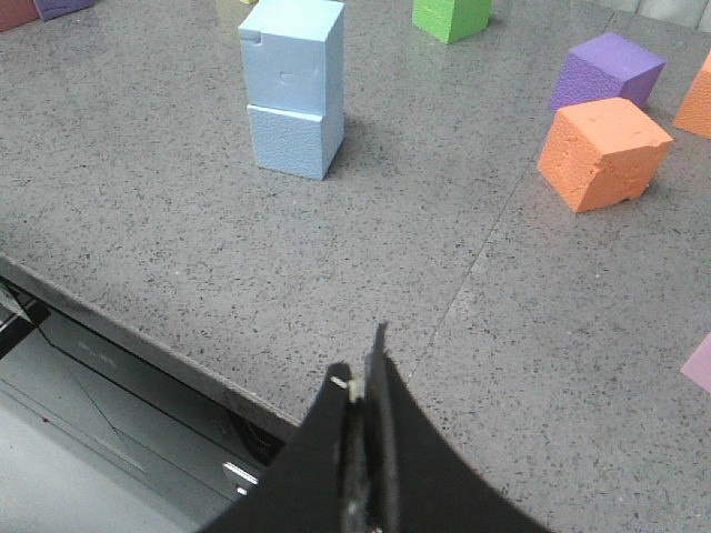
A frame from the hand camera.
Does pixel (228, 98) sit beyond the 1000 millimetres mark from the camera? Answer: no
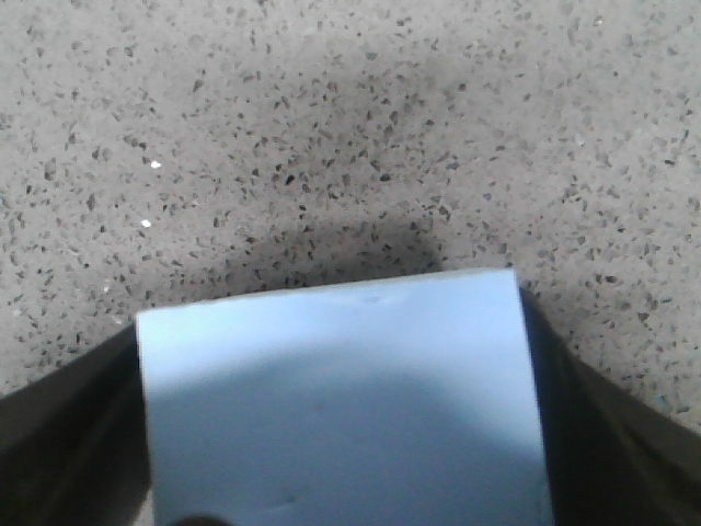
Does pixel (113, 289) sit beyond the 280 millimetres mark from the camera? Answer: no
